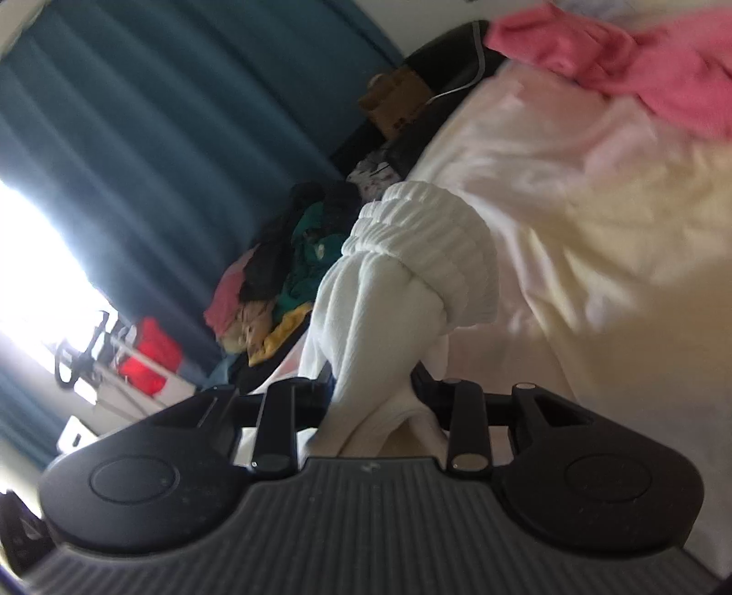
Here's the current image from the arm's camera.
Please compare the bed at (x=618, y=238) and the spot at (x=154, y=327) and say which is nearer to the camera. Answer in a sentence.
The bed at (x=618, y=238) is in front.
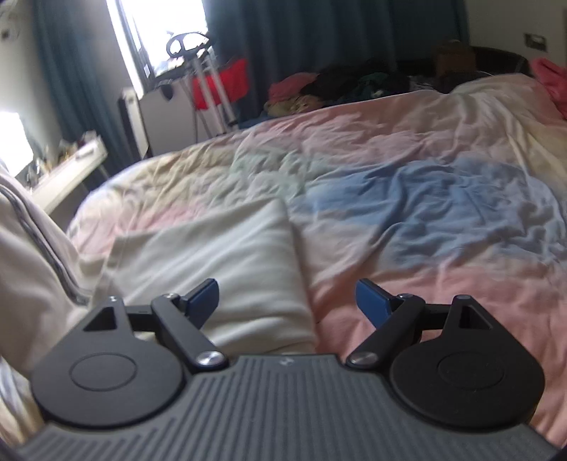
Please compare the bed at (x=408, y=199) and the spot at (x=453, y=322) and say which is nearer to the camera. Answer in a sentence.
The spot at (x=453, y=322) is in front.
